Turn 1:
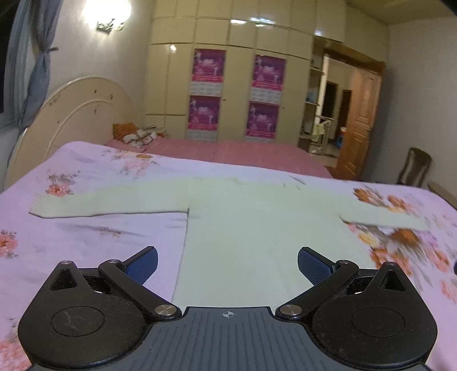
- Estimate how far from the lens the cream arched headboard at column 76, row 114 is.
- The estimated depth of the cream arched headboard at column 76, row 114 from the camera is 4 ft.
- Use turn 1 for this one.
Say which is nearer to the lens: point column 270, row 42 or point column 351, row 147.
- Comparing how far point column 270, row 42 and point column 351, row 147 are from the camera, the nearer is point column 270, row 42.
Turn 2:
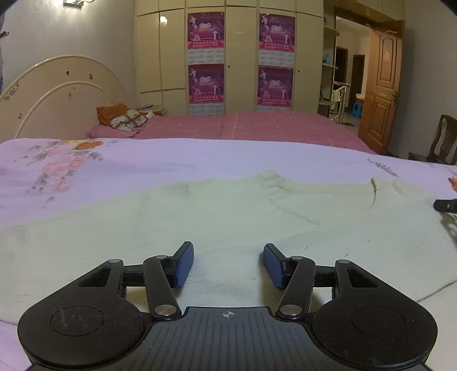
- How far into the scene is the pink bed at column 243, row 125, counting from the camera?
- The z-distance from the camera to the pink bed at column 243, row 125 is 4 ft.
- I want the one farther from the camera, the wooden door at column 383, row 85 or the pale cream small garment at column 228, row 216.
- Measured from the camera, the farther of the wooden door at column 383, row 85 and the pale cream small garment at column 228, row 216 is the wooden door.
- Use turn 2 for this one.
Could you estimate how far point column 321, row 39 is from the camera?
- The depth of point column 321, row 39 is 6 ft.
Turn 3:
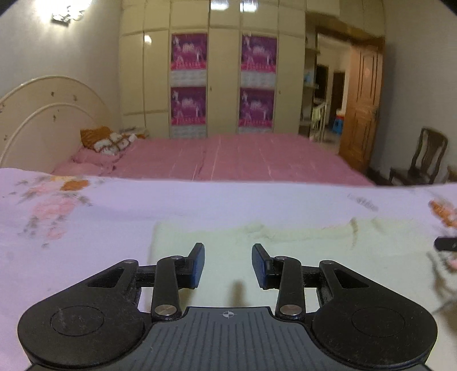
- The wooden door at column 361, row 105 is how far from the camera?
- The wooden door at column 361, row 105 lies at roughly 8 ft from the camera.
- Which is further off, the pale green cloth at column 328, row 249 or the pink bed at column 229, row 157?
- Comparing the pale green cloth at column 328, row 249 with the pink bed at column 229, row 157, the object at greater depth is the pink bed.
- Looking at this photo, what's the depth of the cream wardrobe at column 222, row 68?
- In this image, the depth of the cream wardrobe at column 222, row 68 is roughly 6 ft.
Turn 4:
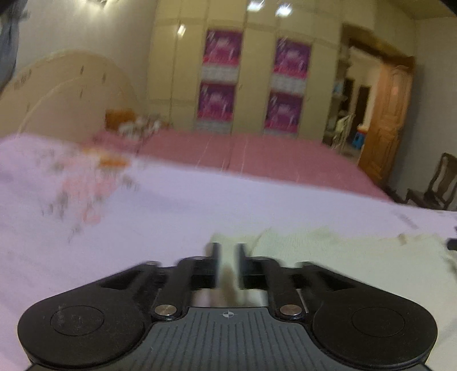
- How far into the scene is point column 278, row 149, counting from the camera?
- Measured from the camera, point column 278, row 149 is 5 ft away.
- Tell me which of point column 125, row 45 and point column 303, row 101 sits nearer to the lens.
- From the camera's viewpoint, the closer of point column 125, row 45 and point column 303, row 101 is point column 125, row 45.
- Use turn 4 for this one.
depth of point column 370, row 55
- The camera is separated from point column 370, row 55 by 7 ft.
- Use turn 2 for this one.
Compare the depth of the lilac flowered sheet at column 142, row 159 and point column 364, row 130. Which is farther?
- Seen from the camera, of the lilac flowered sheet at column 142, row 159 and point column 364, row 130 the further one is point column 364, row 130.
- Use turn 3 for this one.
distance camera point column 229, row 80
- The range from the camera to point column 229, row 80 is 7 ft.
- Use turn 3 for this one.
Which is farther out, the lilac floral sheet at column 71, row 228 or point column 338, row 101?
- Out of the lilac floral sheet at column 71, row 228 and point column 338, row 101, the one further from the camera is point column 338, row 101.
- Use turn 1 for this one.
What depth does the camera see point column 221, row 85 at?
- Point column 221, row 85 has a depth from the camera of 8 ft.
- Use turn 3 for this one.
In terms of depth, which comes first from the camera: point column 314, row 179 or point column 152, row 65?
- Of point column 314, row 179 and point column 152, row 65, the one in front from the camera's view is point column 314, row 179.
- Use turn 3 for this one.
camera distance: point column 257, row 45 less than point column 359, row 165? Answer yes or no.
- Yes.
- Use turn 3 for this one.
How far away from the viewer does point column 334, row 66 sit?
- Point column 334, row 66 sits 15 ft from the camera.
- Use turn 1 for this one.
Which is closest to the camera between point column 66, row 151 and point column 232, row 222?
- Looking at point column 66, row 151 and point column 232, row 222, what sits nearer the lens is point column 232, row 222.
